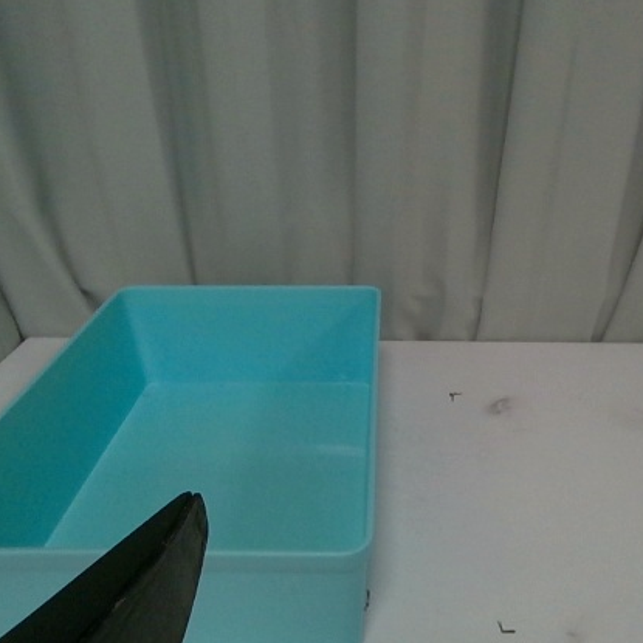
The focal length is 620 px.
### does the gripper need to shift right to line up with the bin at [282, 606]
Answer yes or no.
no

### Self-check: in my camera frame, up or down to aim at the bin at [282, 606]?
down

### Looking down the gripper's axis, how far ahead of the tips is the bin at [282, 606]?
about 5 in

